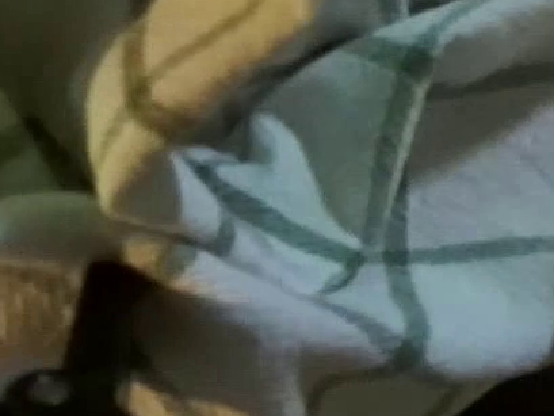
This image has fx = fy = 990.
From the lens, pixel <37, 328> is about 0.155 m away.
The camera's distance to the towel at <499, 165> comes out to 0.177 m.
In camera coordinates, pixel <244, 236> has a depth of 0.156 m.
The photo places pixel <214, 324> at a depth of 0.151 m.
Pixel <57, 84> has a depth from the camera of 0.171 m.
